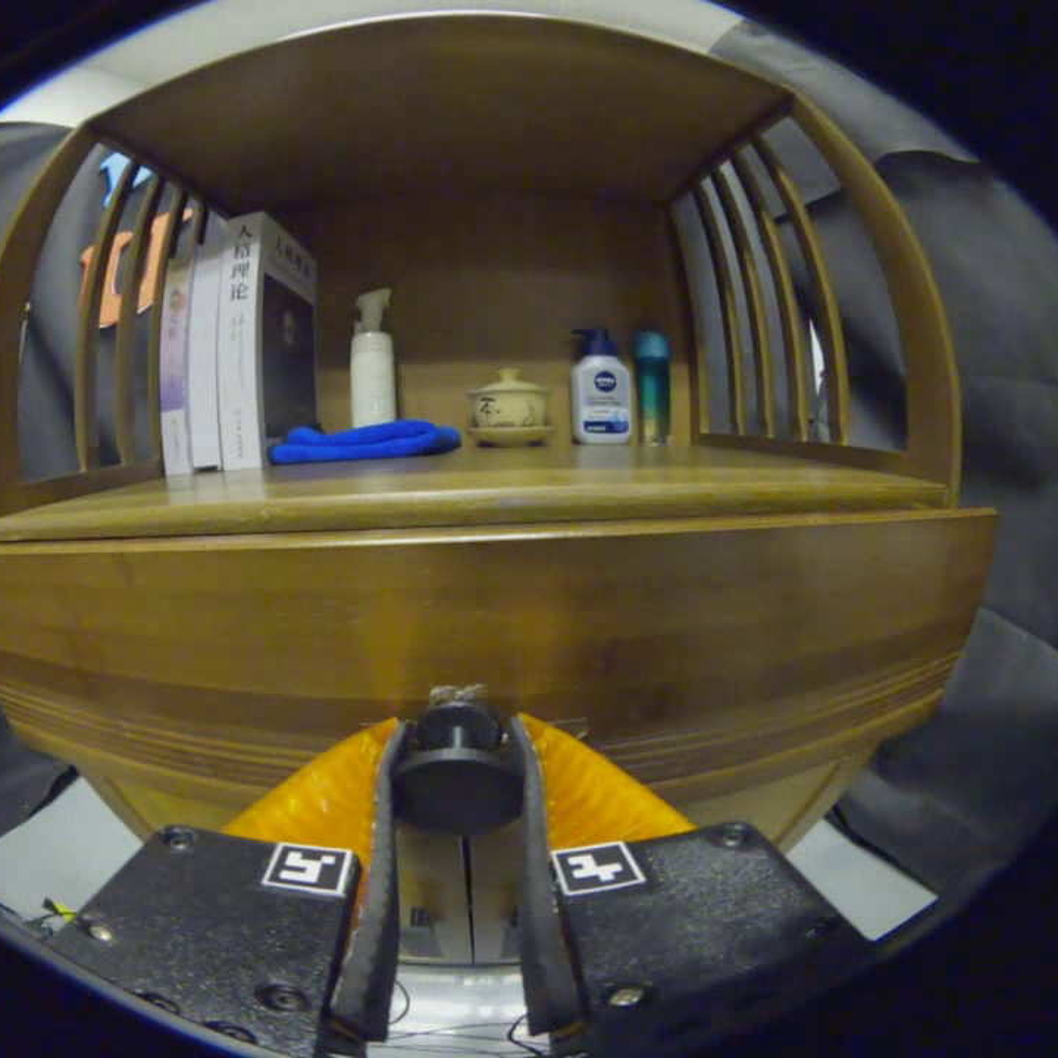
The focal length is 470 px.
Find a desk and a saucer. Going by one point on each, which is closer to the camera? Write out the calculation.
Desk: at (453, 498), depth ≈ 16.5 cm
Saucer: at (510, 440), depth ≈ 42.9 cm
Compare the depths: 16.5 < 42.9
Answer: desk
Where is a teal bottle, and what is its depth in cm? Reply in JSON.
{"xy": [651, 385], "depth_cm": 46.0}
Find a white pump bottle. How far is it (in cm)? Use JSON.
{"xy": [372, 359], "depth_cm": 43.6}
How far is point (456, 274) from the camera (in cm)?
44.7
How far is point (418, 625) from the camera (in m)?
0.155
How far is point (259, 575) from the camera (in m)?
0.154
